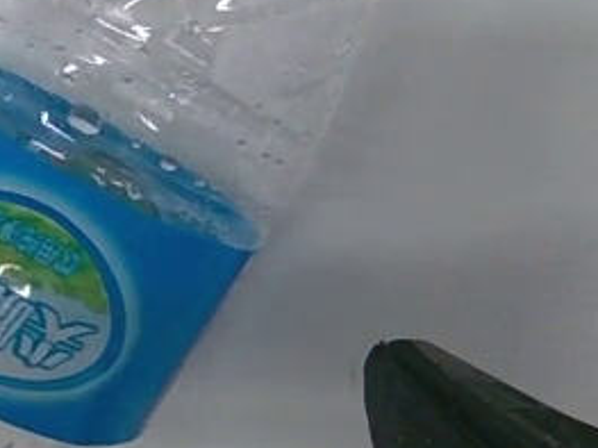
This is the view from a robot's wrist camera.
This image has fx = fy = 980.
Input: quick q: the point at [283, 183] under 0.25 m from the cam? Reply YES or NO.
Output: YES
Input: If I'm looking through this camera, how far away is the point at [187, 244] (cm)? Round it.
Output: 14 cm
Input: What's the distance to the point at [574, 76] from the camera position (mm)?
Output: 203 mm
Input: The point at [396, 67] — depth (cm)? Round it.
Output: 20 cm
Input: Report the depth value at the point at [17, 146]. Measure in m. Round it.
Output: 0.13 m
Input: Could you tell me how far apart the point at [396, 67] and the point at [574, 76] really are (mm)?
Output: 34 mm
